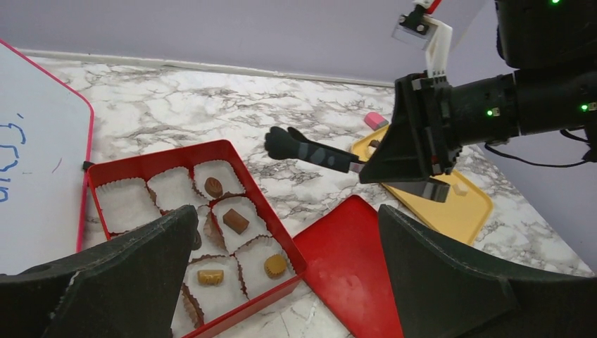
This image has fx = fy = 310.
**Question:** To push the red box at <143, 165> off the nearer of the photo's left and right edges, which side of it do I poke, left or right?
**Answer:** right

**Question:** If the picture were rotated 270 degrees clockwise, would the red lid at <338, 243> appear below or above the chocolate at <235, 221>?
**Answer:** above

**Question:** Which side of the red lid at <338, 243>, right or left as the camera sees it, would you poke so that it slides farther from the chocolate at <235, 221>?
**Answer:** left

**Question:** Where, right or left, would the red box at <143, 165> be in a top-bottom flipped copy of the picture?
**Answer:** left

